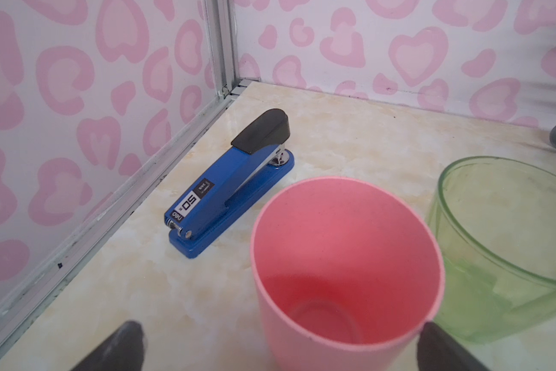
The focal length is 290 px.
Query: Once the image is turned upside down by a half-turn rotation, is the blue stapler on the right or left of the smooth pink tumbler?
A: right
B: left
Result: A
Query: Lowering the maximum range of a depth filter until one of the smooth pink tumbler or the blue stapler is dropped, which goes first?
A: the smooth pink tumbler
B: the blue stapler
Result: B
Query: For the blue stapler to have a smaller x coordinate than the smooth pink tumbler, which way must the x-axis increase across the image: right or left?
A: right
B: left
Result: A
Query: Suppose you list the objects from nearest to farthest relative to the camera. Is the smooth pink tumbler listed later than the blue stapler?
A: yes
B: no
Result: B
